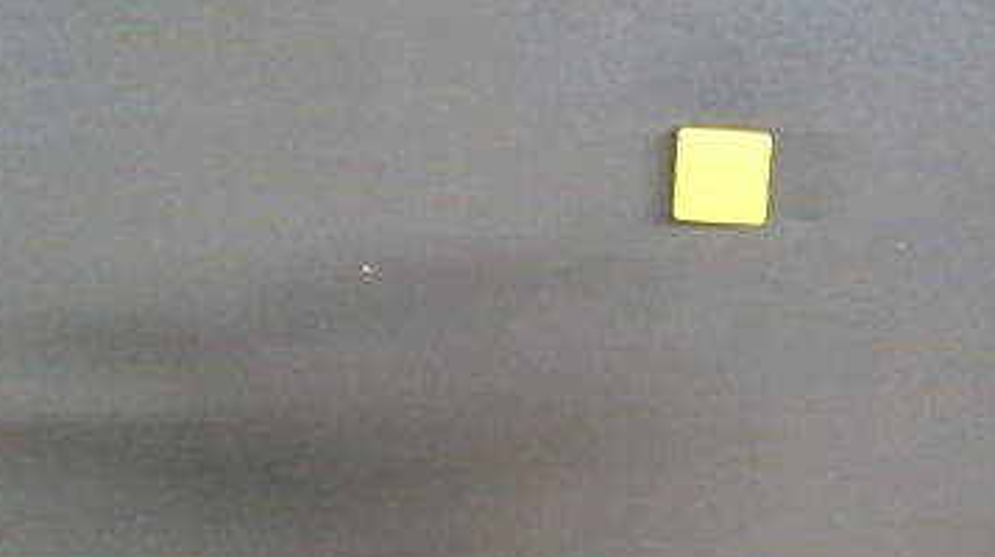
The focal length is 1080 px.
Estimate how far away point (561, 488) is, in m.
0.66
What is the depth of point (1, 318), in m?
0.64
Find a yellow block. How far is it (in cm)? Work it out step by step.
Location: (720, 165)
Opposite edges: (720, 224), (724, 130)
Span in pixels = √((724 − 720)² + (224 − 130)²) = 94 px
Actual span ≈ 5.0 cm
Depth = focal length × actual span / span in pixels = 1080 × 5.0 / 94 = 57.4 cm
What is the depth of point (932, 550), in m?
0.67
